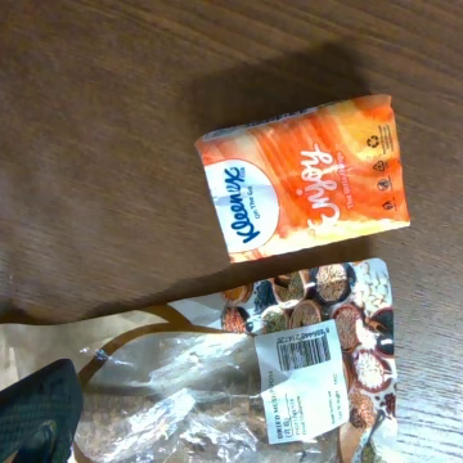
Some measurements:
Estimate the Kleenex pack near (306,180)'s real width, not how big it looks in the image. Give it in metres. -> 0.051
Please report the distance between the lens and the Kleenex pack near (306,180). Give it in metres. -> 0.158
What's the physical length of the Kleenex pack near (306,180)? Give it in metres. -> 0.073
